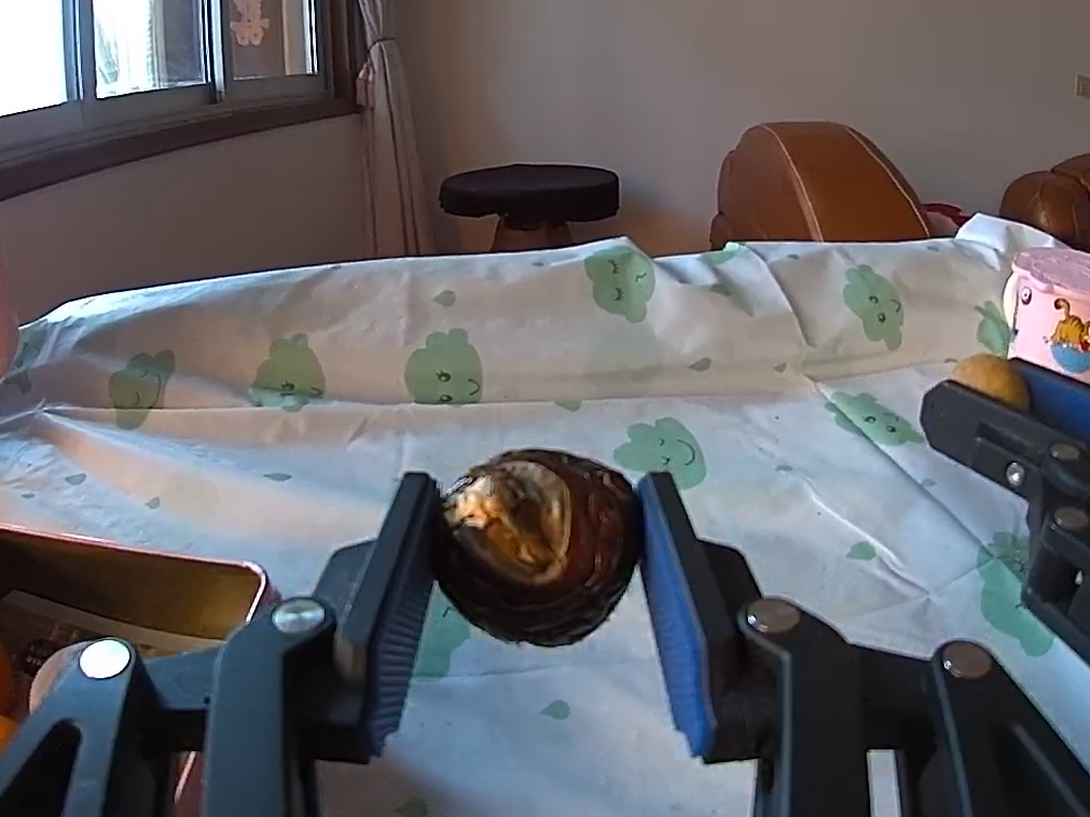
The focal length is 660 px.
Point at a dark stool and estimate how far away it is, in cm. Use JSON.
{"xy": [539, 203], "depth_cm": 202.3}
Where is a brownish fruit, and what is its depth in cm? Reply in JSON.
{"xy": [539, 548], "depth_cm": 10.1}
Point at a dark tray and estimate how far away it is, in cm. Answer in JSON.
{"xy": [83, 572], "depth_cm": 17.8}
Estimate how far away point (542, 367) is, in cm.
37.7
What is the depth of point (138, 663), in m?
0.07
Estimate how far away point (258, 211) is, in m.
1.73
